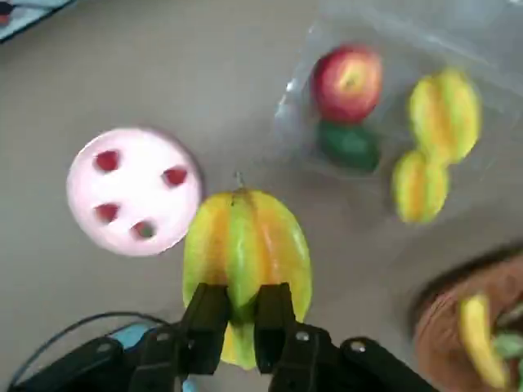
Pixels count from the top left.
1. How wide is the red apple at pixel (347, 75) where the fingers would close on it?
Approximately 3 in.
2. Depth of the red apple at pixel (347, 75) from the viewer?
Approximately 12 in.
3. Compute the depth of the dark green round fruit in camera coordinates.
Approximately 16 in.
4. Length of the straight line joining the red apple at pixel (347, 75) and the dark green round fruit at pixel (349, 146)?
Approximately 5 in.
